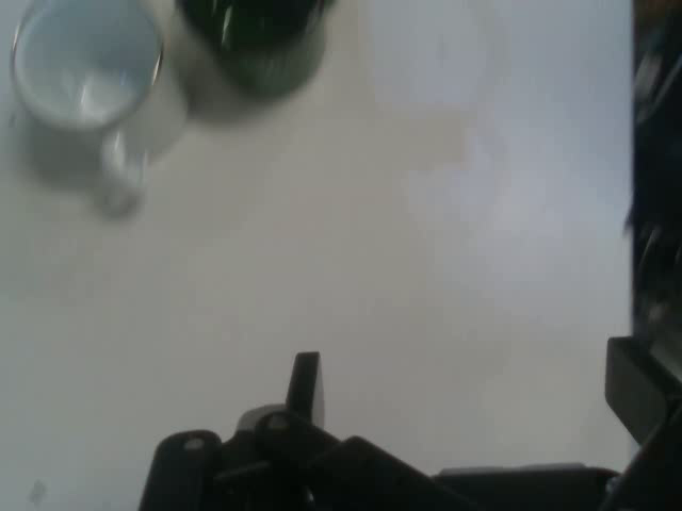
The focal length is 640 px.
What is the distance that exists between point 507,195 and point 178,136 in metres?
0.226

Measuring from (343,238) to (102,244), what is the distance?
0.516ft

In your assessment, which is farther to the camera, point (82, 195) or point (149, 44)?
point (82, 195)

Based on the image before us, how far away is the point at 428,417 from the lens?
414 mm

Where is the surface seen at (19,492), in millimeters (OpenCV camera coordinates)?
(-197, 146, 397)

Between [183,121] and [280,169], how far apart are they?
0.072m

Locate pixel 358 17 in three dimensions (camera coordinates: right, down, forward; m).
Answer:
(0.012, -0.167, 0.456)

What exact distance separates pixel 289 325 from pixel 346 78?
176 millimetres

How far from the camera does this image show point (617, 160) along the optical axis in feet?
1.462

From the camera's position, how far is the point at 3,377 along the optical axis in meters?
0.407

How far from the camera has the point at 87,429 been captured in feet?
1.327

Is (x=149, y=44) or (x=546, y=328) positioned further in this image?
(x=546, y=328)

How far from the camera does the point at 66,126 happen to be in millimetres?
364

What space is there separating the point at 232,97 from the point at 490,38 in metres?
0.185

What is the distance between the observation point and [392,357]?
1.377 ft

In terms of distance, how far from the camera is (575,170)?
0.444 meters

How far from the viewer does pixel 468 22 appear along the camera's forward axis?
458mm

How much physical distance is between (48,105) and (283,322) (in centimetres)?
18.8

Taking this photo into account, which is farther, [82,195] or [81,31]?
[82,195]

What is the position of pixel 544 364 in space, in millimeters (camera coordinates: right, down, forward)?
(132, 72, 422)

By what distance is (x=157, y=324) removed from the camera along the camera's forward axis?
417 millimetres
